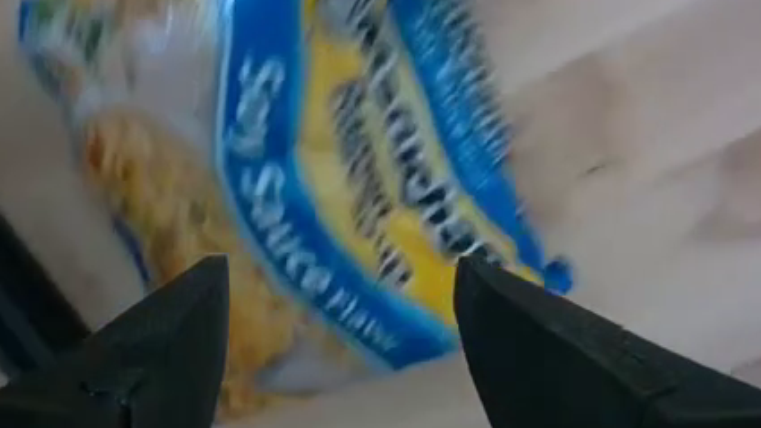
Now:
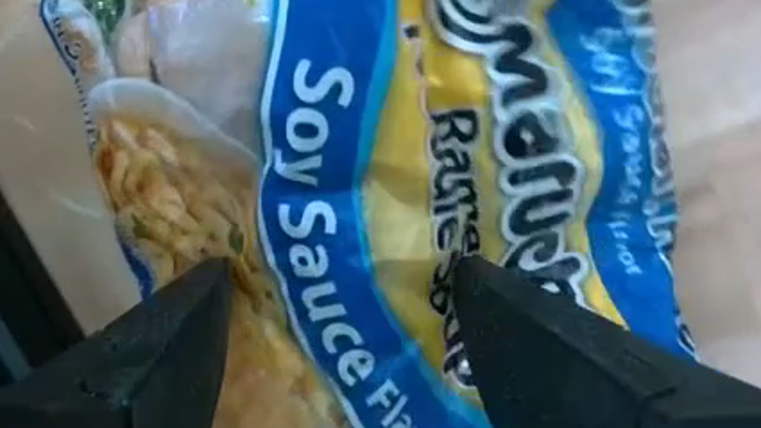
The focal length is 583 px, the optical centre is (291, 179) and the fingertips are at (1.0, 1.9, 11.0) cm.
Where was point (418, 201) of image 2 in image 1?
[334, 155]
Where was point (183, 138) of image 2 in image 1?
[158, 136]
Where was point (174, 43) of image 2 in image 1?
[146, 63]
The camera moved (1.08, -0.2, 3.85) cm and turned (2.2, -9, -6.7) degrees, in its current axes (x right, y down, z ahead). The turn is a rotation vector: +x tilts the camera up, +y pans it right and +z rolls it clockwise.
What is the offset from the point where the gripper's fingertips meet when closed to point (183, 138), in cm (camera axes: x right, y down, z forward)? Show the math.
Match in image 1: (158, 136)
Lens distortion: small
Corrected for the turn = (158, 136) rotated by (-2.2, 9, 6.7) degrees = (256, 150)
Disparity in x = 256 - 183 = 73 px
Pixels from centre = 256 - 291 = -35 px
Depth = (focal length * move right - pixels from centre * move ahead) / disparity = (583 * 1.08 - (-35) * 3.85) / 73 = (629.64 - (-134.75)) / 73 = 764.39 / 73 = 10.5 cm
Right of the camera = (x - centre x) * depth / focal length = (183 - 291) * 10.5 / 583 = -1.9 cm
Down from the camera = (y - centre y) * depth / focal length = (138 - 179) * 10.5 / 583 = -0.7 cm
From the fingertips = (right, down, depth) - fingertips = (-1.9, -0.7, 10.5) - (1.0, 1.9, 11.0) = (-2.9, -2.6, -0.5) cm
Between the fingers? no
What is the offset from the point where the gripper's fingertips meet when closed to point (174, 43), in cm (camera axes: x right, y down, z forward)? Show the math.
Match in image 1: (146, 63)
Lens distortion: small
Corrected for the turn = (146, 63) rotated by (-2.2, 9, 6.7) degrees = (253, 78)
Disparity in x = 253 - 174 = 79 px
Pixels from centre = 253 - 291 = -38 px
Depth = (focal length * move right - pixels from centre * move ahead) / disparity = (583 * 1.08 - (-38) * 3.85) / 79 = (629.64 - (-146.3)) / 79 = 775.94 / 79 = 9.8 cm
Right of the camera = (x - centre x) * depth / focal length = (174 - 291) * 9.8 / 583 = -2.0 cm
Down from the camera = (y - centre y) * depth / focal length = (43 - 179) * 9.8 / 583 = -2.3 cm
From the fingertips = (right, down, depth) - fingertips = (-2.0, -2.3, 9.8) - (1.0, 1.9, 11.0) = (-3.0, -4.2, -1.2) cm
Between the fingers? no
